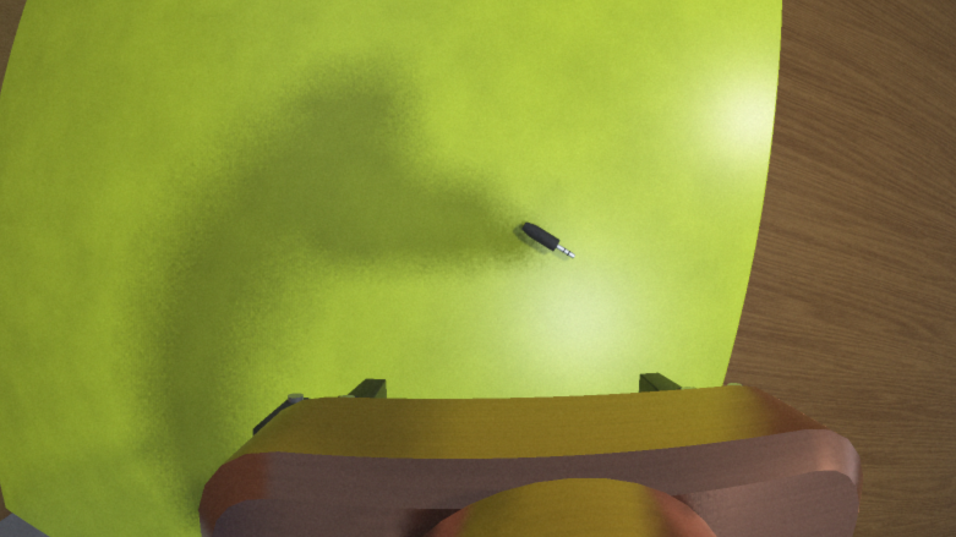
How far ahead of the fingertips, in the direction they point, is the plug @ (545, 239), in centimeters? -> 16.3 cm
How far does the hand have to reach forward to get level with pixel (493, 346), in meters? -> 0.174 m
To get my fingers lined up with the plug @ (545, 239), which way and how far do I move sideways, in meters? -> Right by 0.030 m
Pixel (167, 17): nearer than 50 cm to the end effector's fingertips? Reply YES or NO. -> YES
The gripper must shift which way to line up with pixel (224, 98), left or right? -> Left
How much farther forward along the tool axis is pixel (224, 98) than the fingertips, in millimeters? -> 171 mm
